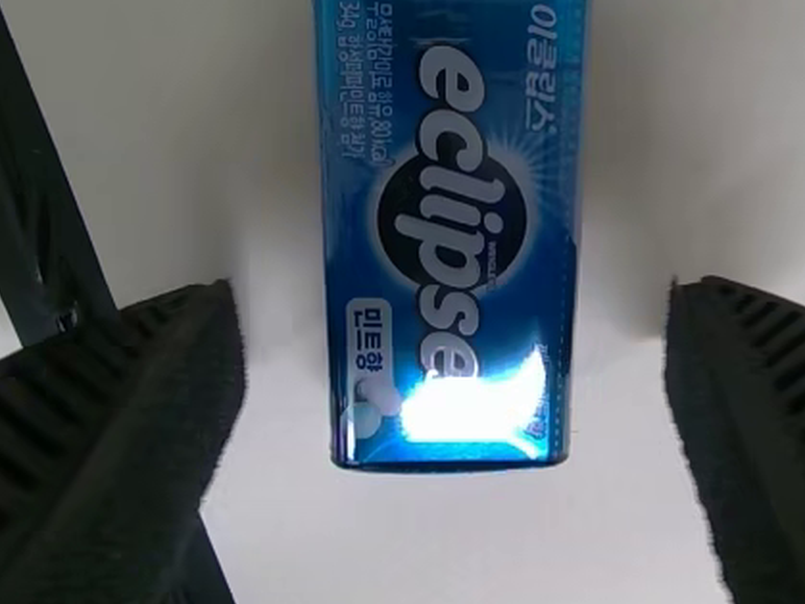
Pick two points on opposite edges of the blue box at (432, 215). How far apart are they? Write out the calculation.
True size ≈ 3.7 cm
Endpoints: (323, 212), (576, 221)
Size in the image = √((576 - 323)² + (221 - 212)²) = 253 px
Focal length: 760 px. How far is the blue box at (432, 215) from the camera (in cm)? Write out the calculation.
Distance from the camera = focal length · true size / size in the image = 760 · 3.7 / 253 = 11.1 cm
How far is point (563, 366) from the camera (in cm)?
11.8
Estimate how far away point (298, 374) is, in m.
0.139
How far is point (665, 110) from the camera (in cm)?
13.0
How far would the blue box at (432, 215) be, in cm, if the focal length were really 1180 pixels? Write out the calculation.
Distance from the camera = focal length · true size / size in the image = 1180 · 3.7 / 253 = 17.3 cm
